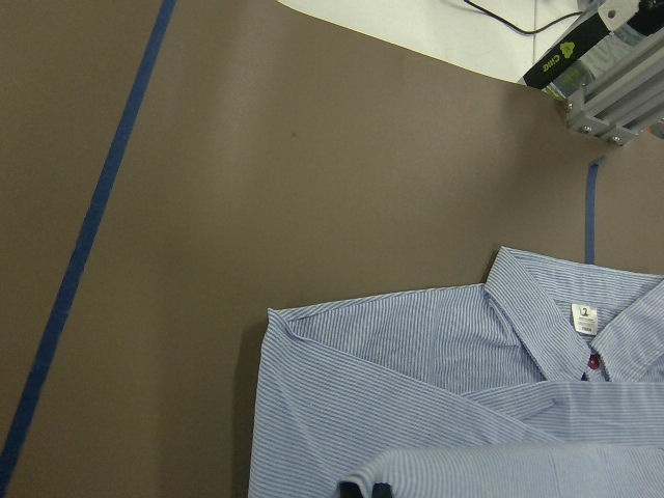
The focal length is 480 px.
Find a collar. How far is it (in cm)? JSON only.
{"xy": [524, 285], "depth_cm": 38.8}
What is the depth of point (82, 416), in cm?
29.3
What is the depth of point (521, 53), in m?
0.612
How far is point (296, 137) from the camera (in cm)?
38.1
